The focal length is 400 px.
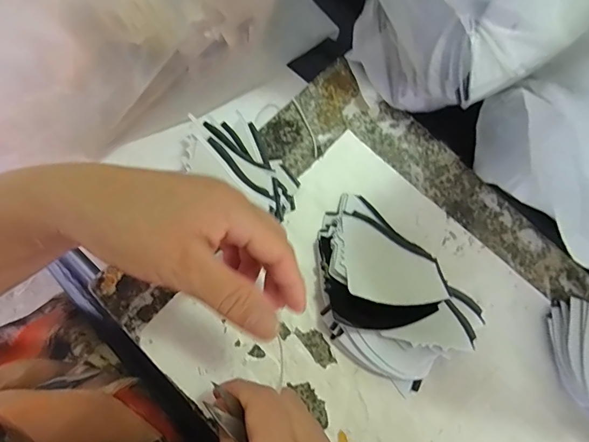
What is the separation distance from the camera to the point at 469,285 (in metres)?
0.328

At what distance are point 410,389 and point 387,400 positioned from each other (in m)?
0.020

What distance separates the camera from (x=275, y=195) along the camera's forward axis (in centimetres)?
32.8

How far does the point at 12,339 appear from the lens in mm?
428

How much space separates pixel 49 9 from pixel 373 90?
0.244 metres

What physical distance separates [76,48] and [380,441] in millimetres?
345

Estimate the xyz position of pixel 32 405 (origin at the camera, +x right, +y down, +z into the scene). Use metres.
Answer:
(-0.214, 0.150, 0.328)

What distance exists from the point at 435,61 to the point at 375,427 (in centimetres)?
27.6

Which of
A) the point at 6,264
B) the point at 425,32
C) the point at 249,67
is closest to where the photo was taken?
the point at 6,264

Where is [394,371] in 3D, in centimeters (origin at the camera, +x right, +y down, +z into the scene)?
(7.6, 11.3, 30.3)

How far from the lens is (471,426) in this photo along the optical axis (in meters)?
0.307

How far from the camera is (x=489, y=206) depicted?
344 mm

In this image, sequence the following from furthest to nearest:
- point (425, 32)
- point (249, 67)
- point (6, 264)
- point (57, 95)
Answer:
point (249, 67), point (425, 32), point (57, 95), point (6, 264)

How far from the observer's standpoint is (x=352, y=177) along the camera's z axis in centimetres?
34.6

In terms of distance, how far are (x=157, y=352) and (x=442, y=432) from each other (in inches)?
8.95

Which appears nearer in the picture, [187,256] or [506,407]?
[187,256]

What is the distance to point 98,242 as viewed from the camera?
0.632 feet

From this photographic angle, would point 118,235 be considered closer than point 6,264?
Yes

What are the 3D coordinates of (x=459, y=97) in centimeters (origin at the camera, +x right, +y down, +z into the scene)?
(12.3, -9.2, 29.9)

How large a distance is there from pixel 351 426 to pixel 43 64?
12.75 inches

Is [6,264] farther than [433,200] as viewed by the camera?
No

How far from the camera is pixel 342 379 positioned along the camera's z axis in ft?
1.022

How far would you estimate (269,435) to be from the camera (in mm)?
213
